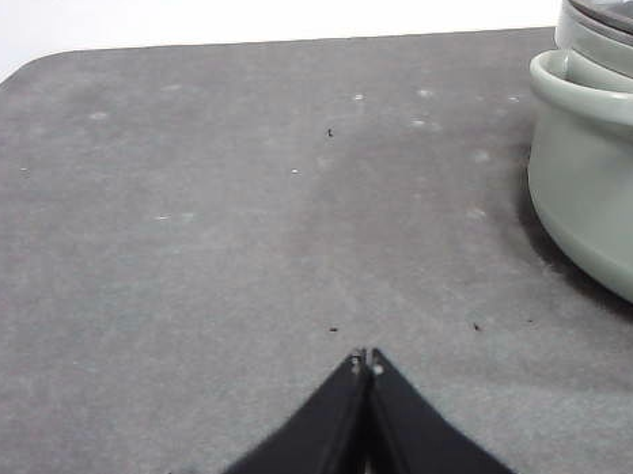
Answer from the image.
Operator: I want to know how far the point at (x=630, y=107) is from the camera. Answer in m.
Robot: About 0.229 metres
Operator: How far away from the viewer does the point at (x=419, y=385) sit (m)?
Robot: About 0.277 metres
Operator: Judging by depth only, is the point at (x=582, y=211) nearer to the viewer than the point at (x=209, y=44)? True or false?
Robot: True
